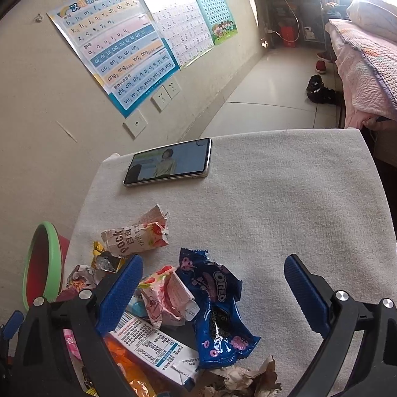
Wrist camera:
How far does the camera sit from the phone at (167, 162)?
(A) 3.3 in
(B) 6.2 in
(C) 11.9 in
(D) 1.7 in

C

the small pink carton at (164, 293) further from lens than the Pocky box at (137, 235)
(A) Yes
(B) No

B

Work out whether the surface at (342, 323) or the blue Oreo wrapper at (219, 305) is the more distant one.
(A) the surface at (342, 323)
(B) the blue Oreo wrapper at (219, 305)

B

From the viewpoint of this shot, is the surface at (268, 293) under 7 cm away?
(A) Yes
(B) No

B

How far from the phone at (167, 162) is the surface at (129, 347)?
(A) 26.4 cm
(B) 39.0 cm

A

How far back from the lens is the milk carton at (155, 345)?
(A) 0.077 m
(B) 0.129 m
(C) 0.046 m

B

